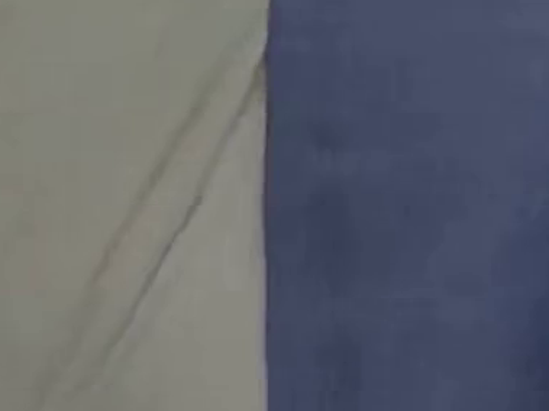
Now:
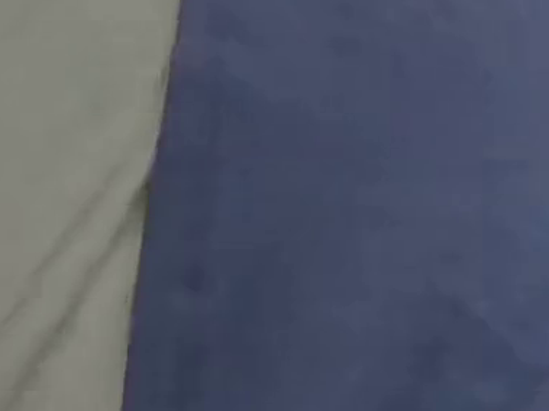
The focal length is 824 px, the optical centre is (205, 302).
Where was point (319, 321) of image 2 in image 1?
[470, 157]
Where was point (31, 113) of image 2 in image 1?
[132, 21]
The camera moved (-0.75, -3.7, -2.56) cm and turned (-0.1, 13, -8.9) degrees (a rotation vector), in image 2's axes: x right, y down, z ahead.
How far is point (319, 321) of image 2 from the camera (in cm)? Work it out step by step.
Match in image 1: (470, 157)
Lens distortion: too large to triangulate
Depth by eye ≈ 24.5 cm
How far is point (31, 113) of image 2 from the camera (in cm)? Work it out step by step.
Match in image 1: (132, 21)
Lens distortion: too large to triangulate
Depth by eye ≈ 28.9 cm
